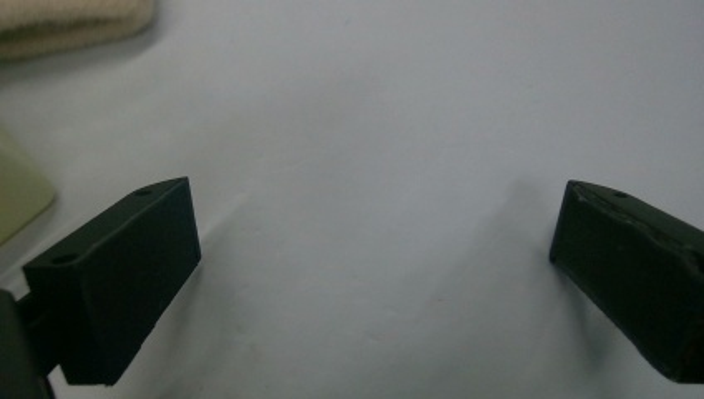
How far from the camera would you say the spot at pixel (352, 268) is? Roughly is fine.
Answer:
Roughly 10 cm.
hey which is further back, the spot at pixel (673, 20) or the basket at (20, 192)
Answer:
The spot at pixel (673, 20) is the farther one.
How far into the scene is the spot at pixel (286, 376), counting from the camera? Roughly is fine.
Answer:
Roughly 9 cm.
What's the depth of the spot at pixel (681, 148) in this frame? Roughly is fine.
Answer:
About 12 cm.
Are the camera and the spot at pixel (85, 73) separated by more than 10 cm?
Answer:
Yes.
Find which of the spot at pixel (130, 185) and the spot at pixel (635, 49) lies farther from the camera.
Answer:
The spot at pixel (635, 49), I'd say.
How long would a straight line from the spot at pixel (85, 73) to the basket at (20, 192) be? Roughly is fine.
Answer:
The distance is about 5 cm.
